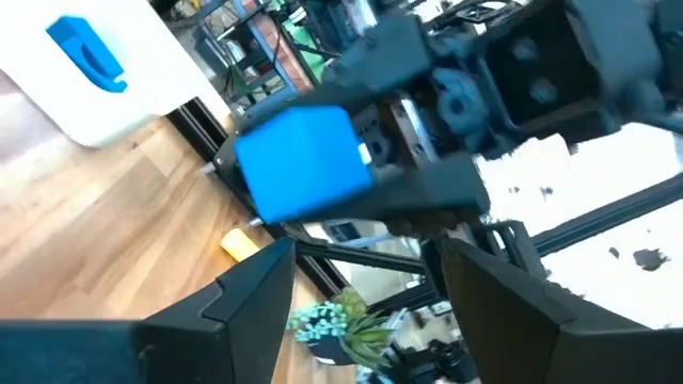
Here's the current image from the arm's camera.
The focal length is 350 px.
**On a centred gripper, which side is a bumper pad against the yellow block located at <238, 244> least needed, right or left?**
right

**For the slowest grab of the yellow block located at <238, 244>, should the gripper parked at the left or right edge of the picture be used?**
right

